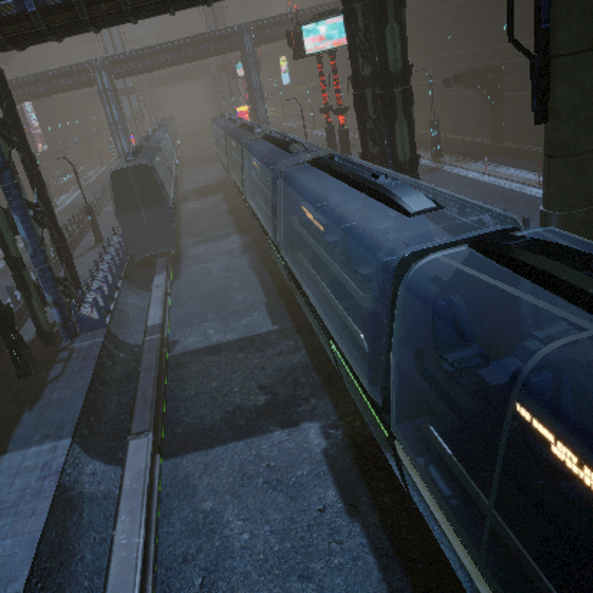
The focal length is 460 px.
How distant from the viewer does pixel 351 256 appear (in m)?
9.35

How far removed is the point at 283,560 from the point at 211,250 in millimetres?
18866

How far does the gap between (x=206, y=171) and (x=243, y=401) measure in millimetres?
41594

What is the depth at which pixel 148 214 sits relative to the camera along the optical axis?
2244 cm

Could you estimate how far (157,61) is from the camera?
38465mm

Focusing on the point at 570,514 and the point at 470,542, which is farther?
the point at 570,514

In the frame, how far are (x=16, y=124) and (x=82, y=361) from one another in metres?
8.98

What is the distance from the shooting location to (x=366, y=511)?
395 inches

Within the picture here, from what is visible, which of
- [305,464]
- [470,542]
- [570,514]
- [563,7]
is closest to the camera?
[470,542]

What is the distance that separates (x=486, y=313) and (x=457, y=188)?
18627 mm

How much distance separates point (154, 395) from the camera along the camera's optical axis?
13.2m

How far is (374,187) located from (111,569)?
8.68 meters

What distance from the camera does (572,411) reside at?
5010mm

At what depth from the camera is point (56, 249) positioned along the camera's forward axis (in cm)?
1723

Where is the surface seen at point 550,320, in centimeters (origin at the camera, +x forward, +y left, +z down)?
(673, -332, 28)

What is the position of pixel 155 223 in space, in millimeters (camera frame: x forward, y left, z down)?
(22706, 7320, -3805)

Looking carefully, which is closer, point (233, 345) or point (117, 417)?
point (117, 417)

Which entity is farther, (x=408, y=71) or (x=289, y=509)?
(x=408, y=71)

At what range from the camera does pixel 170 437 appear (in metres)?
12.7

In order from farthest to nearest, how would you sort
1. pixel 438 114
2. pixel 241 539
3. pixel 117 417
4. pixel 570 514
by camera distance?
pixel 438 114, pixel 117 417, pixel 241 539, pixel 570 514

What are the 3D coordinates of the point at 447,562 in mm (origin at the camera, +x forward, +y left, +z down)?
(8993, -2551, 4617)

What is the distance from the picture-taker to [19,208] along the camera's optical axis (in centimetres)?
1399

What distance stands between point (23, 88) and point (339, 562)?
1723 inches
